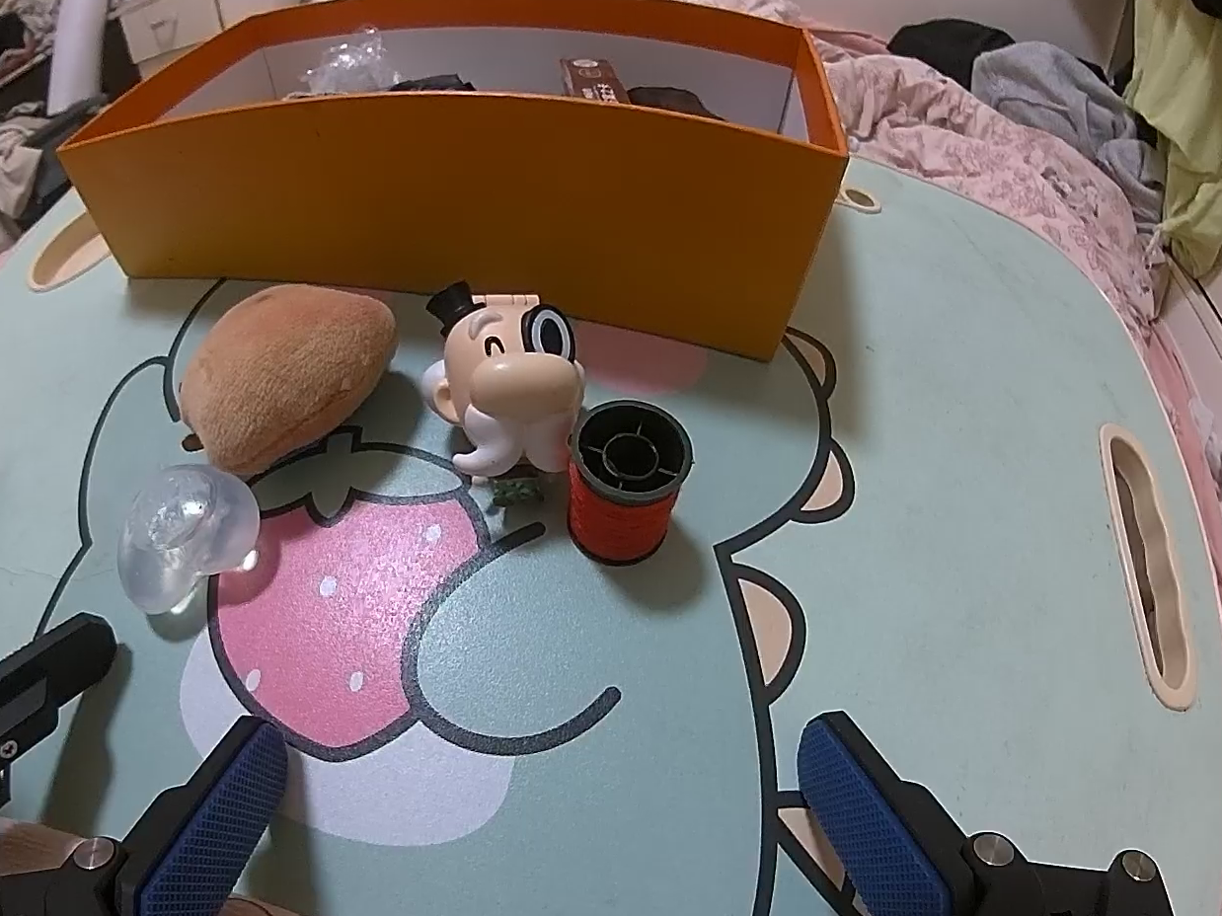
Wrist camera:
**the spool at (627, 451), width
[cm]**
Around 2.0 centimetres

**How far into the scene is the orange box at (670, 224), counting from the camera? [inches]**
Around 4.8 inches

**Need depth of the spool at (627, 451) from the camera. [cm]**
Around 11.5 centimetres

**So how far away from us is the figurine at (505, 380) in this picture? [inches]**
Around 4.3 inches

